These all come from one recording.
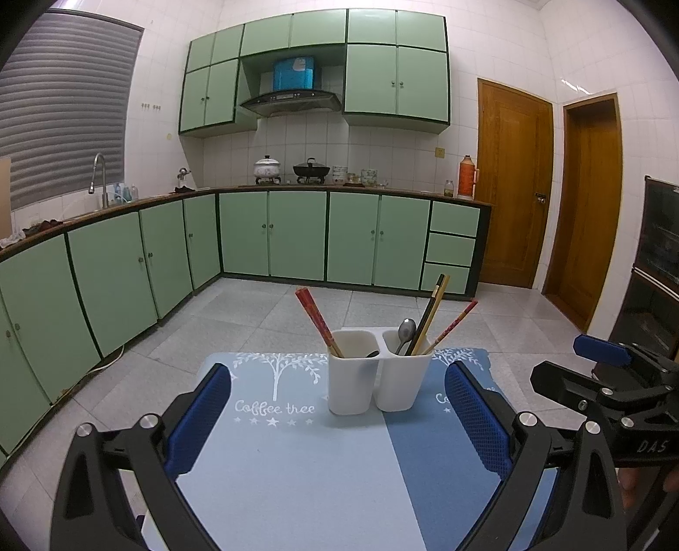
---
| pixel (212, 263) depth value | 2.048 m |
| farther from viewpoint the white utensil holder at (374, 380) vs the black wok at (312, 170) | the black wok |
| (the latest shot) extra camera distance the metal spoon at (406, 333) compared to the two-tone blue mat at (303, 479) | 0.135 m |
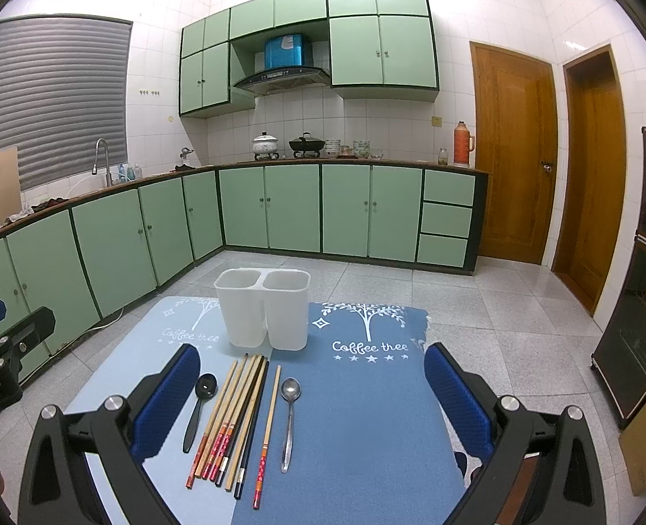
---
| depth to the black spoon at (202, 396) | 0.332 m |
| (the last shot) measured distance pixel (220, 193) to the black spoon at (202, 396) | 2.183 m |
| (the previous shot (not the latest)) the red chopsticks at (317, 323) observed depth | 0.323 m |
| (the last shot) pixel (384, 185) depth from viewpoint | 1.816 m |
